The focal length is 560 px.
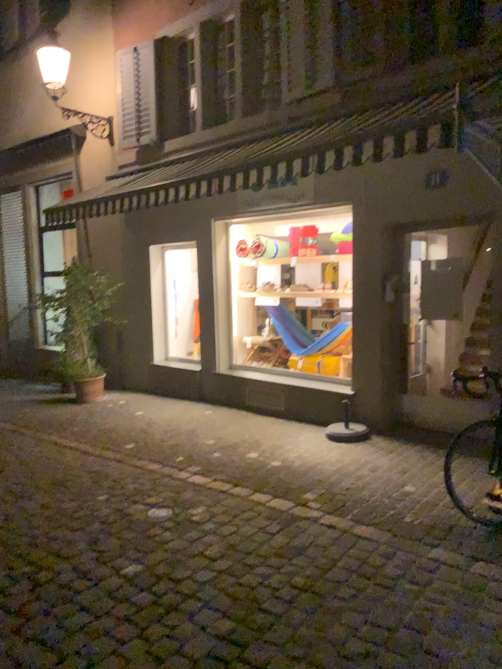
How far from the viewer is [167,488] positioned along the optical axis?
14.7ft

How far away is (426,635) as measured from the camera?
2559 millimetres

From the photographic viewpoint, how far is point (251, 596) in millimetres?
2910

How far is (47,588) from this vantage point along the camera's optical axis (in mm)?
3025

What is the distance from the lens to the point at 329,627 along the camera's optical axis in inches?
103

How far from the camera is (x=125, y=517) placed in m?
3.94

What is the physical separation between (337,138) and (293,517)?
2.95m

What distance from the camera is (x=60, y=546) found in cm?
352

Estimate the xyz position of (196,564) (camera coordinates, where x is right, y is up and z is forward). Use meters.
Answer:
(-0.31, -1.39, 3.25)

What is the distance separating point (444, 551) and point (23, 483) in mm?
3314

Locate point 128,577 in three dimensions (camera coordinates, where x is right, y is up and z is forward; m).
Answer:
(-0.68, -1.41, 3.12)

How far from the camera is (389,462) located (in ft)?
15.6

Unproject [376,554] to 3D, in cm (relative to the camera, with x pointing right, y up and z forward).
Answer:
(76, -135, 332)

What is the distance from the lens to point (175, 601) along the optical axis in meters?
2.88
